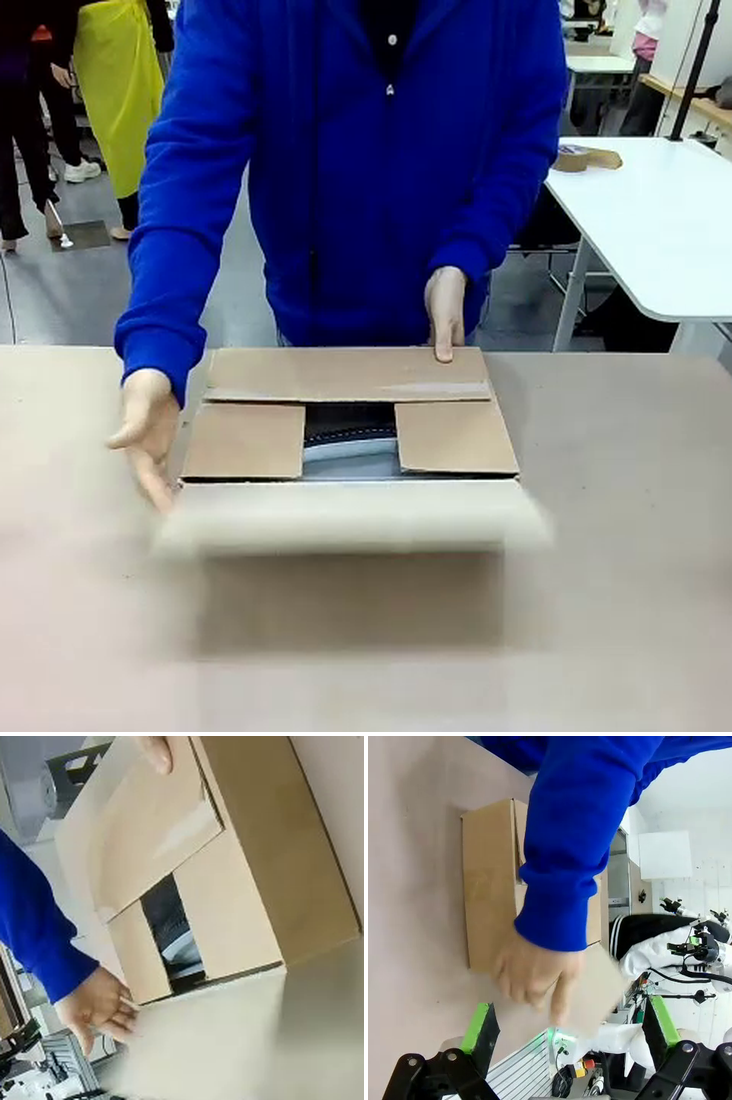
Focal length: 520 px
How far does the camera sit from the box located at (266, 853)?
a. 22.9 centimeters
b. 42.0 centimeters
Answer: b
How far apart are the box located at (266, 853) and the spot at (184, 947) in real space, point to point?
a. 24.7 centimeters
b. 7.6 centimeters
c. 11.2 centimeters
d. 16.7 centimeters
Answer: d
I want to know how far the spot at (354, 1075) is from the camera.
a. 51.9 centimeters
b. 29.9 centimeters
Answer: a
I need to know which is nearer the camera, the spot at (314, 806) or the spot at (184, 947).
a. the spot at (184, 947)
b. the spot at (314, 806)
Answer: b
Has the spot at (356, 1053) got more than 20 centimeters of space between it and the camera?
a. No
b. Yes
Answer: b
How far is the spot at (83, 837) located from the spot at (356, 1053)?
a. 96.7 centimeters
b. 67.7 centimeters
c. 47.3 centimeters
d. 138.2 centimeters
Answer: b
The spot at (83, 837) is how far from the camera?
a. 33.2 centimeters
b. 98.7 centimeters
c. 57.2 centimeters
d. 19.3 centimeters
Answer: b
